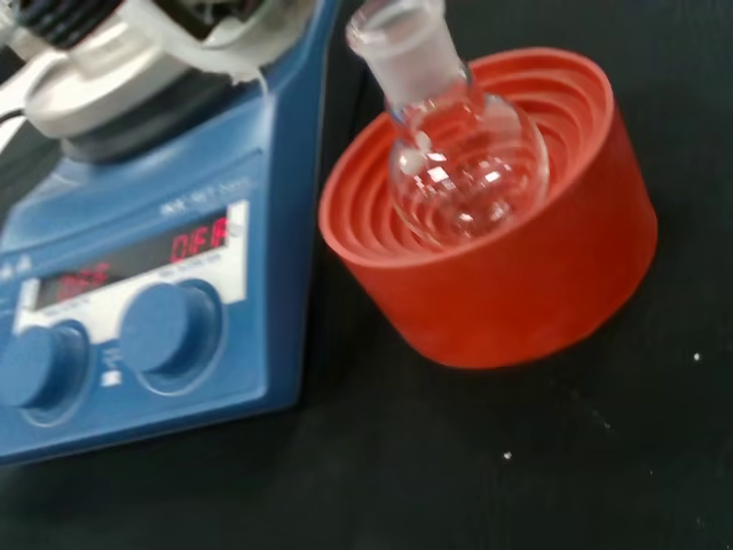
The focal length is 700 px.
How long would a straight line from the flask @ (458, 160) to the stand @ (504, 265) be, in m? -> Roughly 0.037 meters in a straight line.
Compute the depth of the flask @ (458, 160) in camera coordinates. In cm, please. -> The depth is 20.0 centimeters.
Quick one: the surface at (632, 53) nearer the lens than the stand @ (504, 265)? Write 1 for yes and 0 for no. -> 0
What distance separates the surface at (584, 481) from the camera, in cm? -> Its depth is about 17.2 centimeters.
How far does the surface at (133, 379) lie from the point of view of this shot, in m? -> 0.245 meters or so.
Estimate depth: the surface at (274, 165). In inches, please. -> Roughly 9.9 inches.
